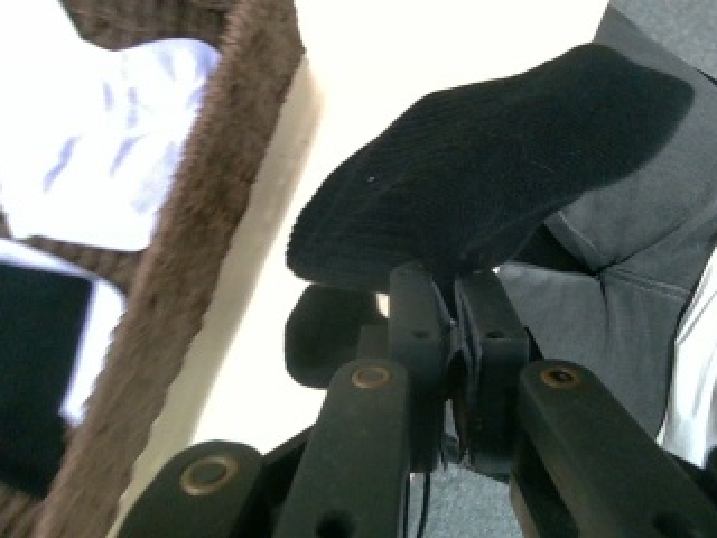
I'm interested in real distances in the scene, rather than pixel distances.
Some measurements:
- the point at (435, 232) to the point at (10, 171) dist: 0.258 m
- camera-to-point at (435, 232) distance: 0.139 m
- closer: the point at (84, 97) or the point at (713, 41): The point at (84, 97)
